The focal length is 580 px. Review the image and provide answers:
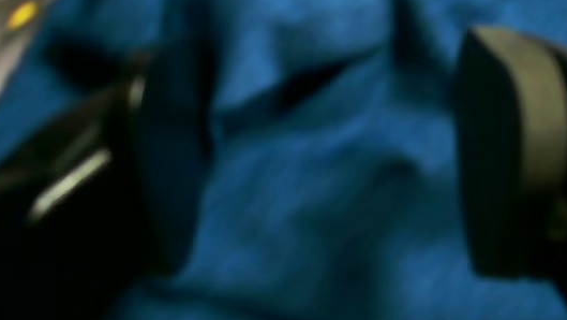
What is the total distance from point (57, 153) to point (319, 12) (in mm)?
84

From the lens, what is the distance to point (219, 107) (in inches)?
5.71

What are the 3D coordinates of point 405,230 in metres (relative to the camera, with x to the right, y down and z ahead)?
(0.034, 0.019, 0.158)

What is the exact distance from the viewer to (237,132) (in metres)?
0.151

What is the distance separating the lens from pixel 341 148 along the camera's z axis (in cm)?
15.2

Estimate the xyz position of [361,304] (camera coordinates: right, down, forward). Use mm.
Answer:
(21, 37, 154)

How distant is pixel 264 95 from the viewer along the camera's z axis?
5.92 inches

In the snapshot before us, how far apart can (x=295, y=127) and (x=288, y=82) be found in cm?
1.2

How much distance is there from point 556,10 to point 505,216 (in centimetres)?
11.5

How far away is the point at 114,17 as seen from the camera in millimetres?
141

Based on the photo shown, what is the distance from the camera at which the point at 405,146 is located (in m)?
0.157

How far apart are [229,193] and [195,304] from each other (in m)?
0.027

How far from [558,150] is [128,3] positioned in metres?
0.104

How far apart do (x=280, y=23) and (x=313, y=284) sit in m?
0.066

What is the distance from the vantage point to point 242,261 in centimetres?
14.7

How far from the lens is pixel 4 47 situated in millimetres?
154

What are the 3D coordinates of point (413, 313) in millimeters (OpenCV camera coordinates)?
(35, 41, 158)

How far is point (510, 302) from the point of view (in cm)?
16.8

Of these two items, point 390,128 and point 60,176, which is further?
point 390,128
